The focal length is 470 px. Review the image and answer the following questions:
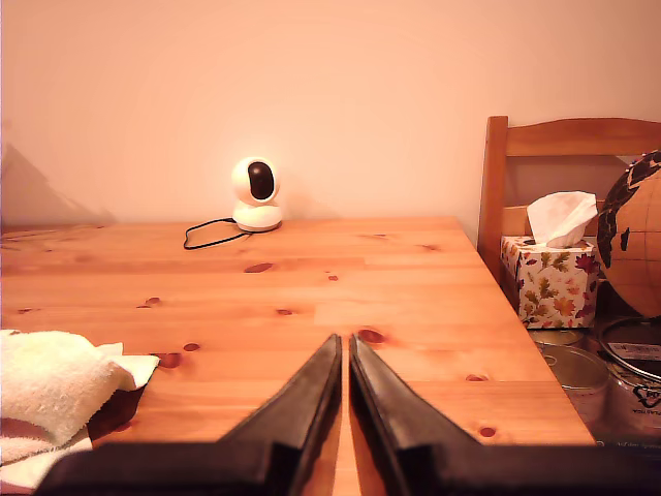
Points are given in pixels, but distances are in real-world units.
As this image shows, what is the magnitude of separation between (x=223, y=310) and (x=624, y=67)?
26.75 inches

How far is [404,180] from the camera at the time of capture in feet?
2.555

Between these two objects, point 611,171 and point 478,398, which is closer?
point 478,398

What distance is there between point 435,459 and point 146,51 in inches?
30.49

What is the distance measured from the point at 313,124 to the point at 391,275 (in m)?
0.298

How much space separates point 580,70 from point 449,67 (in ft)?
0.647

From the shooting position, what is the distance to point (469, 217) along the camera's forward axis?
2.635 feet

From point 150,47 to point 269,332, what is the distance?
48.8 centimetres

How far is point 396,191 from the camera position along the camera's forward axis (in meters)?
0.786

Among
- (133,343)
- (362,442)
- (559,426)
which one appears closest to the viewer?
(362,442)

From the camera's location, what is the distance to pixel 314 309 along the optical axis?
51.3cm

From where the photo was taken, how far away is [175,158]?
2.503 feet

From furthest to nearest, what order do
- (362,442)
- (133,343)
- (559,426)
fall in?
(133,343) → (559,426) → (362,442)

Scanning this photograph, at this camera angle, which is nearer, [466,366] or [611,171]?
[466,366]

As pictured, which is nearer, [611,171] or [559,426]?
[559,426]

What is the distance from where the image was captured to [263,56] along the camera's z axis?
2.313 ft

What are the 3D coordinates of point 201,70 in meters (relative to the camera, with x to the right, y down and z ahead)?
(-0.202, -0.267, 0.711)

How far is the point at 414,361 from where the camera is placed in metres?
0.428

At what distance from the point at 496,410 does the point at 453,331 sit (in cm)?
11.3

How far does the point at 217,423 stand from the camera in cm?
35.9

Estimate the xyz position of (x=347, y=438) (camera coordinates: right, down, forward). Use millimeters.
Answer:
(8, 135, 333)

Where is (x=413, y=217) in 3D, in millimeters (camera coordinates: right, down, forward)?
(130, -51, 790)

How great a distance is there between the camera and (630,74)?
0.712 m
